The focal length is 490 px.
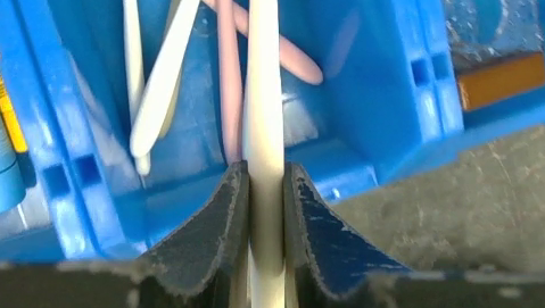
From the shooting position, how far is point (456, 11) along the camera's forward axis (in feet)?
0.84

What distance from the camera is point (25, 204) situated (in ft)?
0.93

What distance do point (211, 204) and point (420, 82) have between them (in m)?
0.14

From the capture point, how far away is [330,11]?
27.0 centimetres

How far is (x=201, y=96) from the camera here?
11.60 inches

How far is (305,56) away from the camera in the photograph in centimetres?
30.1

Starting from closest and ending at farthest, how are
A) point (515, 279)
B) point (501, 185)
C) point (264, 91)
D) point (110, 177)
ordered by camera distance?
point (515, 279)
point (264, 91)
point (110, 177)
point (501, 185)

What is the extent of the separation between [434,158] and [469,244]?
0.16 m

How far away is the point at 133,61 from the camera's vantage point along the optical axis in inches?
10.64

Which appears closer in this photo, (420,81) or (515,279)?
(515,279)

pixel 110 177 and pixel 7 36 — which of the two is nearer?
pixel 7 36

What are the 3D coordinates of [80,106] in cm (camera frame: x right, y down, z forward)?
(-7.1, -1.8, 18.0)

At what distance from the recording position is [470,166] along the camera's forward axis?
0.36m

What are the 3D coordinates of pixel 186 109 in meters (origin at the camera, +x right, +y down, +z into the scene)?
(-0.052, -0.027, 0.294)

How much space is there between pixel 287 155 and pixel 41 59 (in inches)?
6.61

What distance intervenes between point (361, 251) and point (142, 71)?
21.9 centimetres

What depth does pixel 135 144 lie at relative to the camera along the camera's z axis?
0.27m

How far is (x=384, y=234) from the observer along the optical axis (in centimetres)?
35.1

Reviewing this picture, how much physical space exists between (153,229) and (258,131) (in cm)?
14.5

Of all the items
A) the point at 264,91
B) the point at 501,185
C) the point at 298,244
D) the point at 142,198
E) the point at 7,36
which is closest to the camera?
the point at 298,244

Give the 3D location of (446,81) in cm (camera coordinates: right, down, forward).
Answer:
(7.7, -3.2, 21.5)

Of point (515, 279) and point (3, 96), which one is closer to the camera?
point (515, 279)

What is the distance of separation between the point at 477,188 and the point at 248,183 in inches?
11.24
